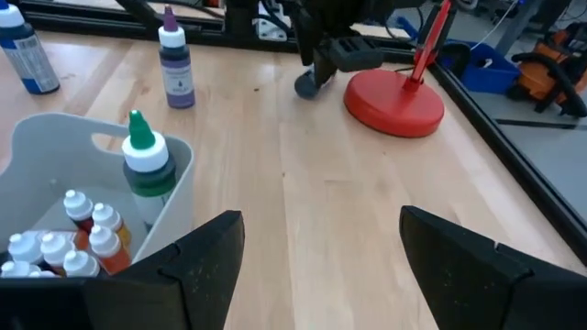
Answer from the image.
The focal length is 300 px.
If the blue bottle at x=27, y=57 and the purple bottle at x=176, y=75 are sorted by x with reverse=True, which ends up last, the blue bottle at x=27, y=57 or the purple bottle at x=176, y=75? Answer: the blue bottle
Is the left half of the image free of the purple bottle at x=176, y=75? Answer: no
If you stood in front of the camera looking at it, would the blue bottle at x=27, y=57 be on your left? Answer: no
